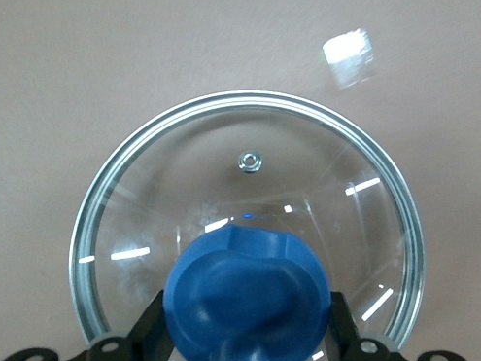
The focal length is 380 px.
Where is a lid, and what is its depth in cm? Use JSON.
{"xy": [267, 161], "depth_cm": 22.7}
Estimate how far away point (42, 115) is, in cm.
22.7
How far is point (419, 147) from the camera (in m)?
0.238
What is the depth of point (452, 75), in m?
0.235
